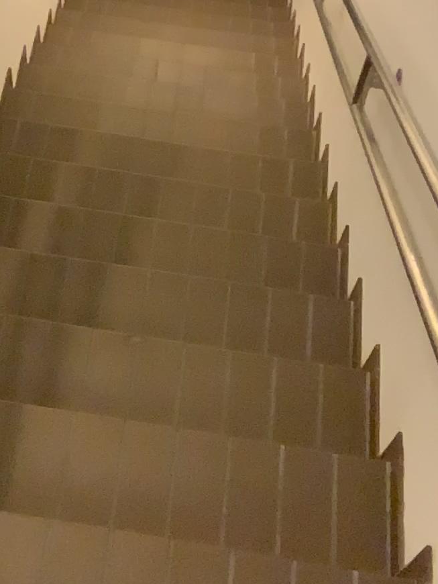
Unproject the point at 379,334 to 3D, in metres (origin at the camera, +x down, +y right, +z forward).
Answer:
(0.09, 0.36, 2.49)

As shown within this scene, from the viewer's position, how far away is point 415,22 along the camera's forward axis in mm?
2497

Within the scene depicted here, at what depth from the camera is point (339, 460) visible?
227cm

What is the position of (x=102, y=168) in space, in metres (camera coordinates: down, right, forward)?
(-0.40, -0.38, 3.44)

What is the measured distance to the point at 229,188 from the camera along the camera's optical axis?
3.47 metres

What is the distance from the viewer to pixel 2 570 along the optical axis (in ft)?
5.98

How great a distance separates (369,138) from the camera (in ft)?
9.40

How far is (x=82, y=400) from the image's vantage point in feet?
7.65

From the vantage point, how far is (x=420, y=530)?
1922 millimetres

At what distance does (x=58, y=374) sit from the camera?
2.40 metres

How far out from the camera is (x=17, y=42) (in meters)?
4.03
